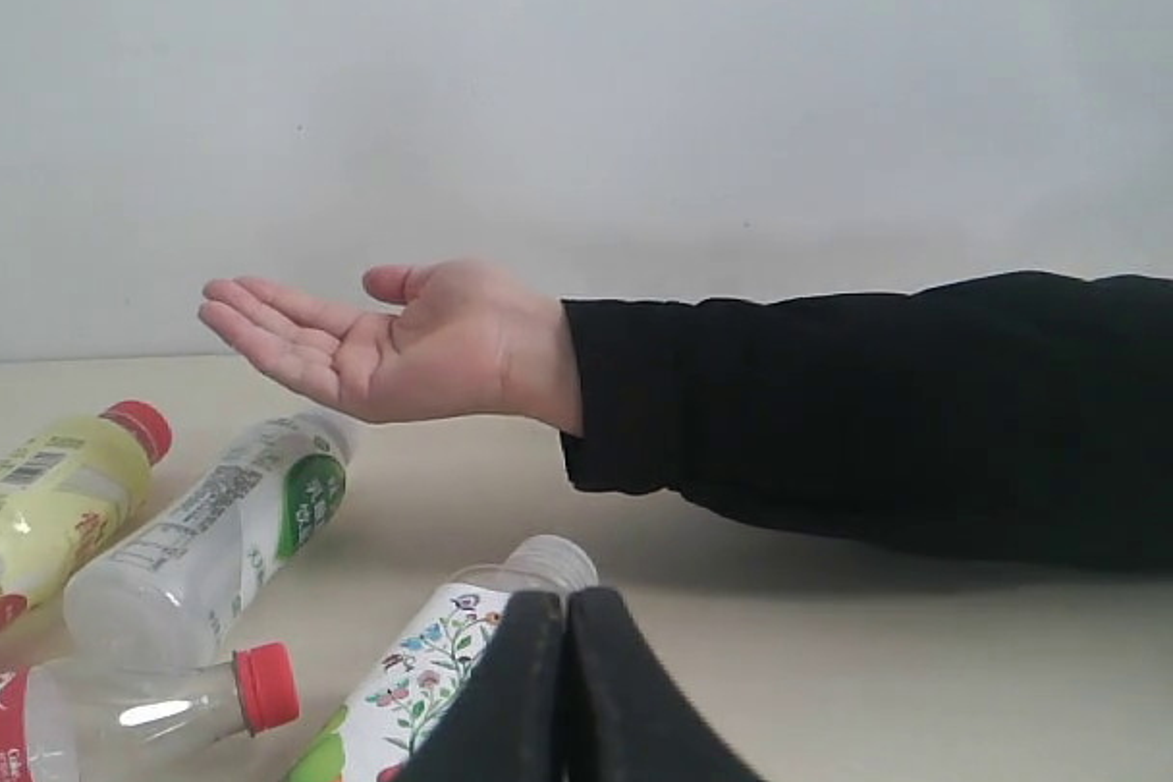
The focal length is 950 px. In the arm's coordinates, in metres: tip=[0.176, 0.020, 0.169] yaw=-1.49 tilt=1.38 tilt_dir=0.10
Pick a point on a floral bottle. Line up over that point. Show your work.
Floral bottle: pixel (423, 703)
Spot straight below the gripper: below the image
Offset right in the image: about -0.052 m
Offset up in the image: about 0.129 m
Image right, in the arm's axes = (cos(yaw), sin(yaw)) = (cos(-1.49), sin(-1.49)) = (0.081, -0.997)
Image up, in the arm's axes = (-sin(yaw), cos(yaw)) = (0.997, 0.081)
Move = offset right * image right + offset up * image up = -0.052 * (0.081, -0.997) + 0.129 * (0.997, 0.081) = (0.124, 0.062) m
Target = tip + move = (0.176, 0.020) + (0.124, 0.062) = (0.300, 0.082) m
Length of the move = sqrt(0.124^2 + 0.062^2) = 0.139 m
Lined up to begin with (within 0.02 m)? 0.139 >= 0.02, so no
